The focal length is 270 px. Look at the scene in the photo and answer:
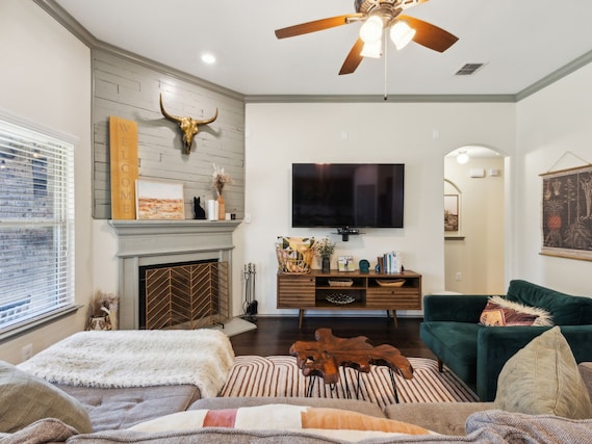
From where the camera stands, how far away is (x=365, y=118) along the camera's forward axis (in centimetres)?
364

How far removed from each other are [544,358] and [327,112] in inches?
131

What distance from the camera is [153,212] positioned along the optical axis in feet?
9.25

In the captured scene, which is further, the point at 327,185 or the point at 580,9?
the point at 327,185

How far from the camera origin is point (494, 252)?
15.5 feet

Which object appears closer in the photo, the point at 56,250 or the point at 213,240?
the point at 56,250

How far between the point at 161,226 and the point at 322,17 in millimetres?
2450

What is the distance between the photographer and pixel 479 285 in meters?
4.74

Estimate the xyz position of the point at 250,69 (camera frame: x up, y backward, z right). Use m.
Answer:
(1.68, -3.00, -0.51)

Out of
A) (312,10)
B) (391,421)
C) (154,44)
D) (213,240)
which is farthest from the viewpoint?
(213,240)

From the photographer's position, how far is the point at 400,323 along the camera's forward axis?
3.44 metres

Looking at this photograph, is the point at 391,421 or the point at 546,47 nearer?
the point at 391,421

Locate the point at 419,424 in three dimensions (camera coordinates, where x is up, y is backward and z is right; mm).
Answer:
(-855, -1164, 520)

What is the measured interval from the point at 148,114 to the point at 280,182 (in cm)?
168

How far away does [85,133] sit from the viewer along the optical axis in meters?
2.46

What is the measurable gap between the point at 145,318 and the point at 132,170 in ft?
4.98

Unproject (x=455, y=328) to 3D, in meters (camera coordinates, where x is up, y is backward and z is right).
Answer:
(-0.82, -2.15, 1.23)

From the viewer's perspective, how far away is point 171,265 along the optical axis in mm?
2993

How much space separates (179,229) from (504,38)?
3667 millimetres

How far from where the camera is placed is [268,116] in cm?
363

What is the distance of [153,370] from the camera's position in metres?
1.45

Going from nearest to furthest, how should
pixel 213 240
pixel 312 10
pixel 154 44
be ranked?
pixel 312 10 → pixel 154 44 → pixel 213 240

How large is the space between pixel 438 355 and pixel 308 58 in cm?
294
